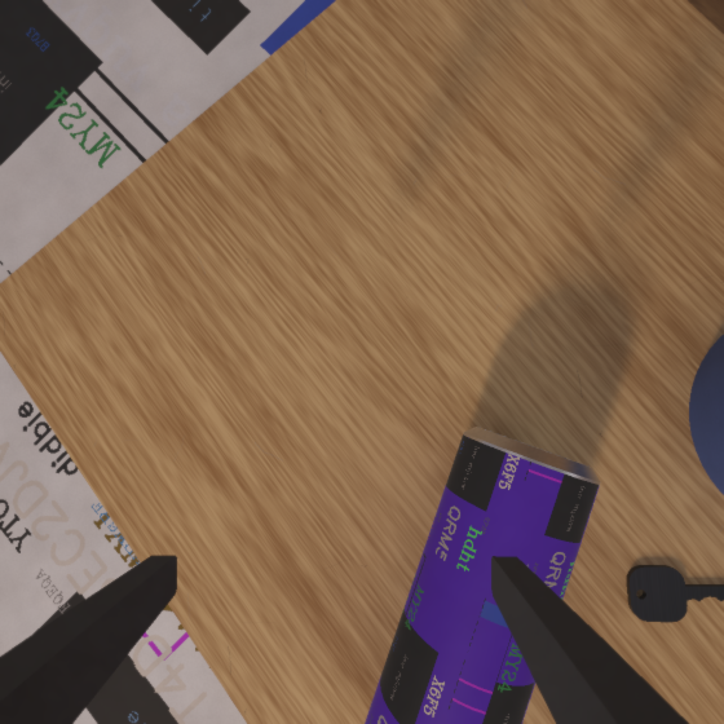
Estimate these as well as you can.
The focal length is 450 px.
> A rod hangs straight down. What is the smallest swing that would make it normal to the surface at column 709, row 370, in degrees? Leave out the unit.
87
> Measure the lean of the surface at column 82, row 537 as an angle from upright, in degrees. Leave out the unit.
90
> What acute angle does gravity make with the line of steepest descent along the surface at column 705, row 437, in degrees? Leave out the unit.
3
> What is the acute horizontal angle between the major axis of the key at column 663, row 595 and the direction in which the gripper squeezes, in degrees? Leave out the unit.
2
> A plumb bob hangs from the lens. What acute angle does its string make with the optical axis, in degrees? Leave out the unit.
8
